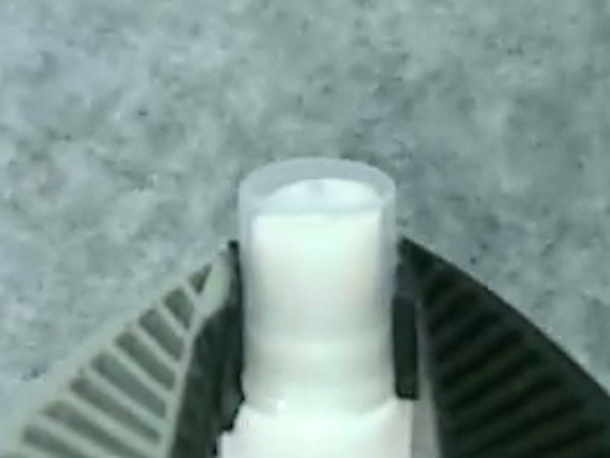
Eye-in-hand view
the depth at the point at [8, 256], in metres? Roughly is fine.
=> About 0.15 m
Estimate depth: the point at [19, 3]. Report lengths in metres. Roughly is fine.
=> About 0.13 m
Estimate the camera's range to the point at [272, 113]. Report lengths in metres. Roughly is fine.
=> About 0.14 m
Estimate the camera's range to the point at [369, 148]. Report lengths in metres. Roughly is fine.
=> About 0.14 m
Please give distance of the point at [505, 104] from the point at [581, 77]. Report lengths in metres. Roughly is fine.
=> About 0.01 m
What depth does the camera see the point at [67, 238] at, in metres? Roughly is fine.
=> About 0.14 m
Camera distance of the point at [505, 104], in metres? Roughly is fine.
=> About 0.14 m
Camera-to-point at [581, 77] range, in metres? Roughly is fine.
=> About 0.13 m
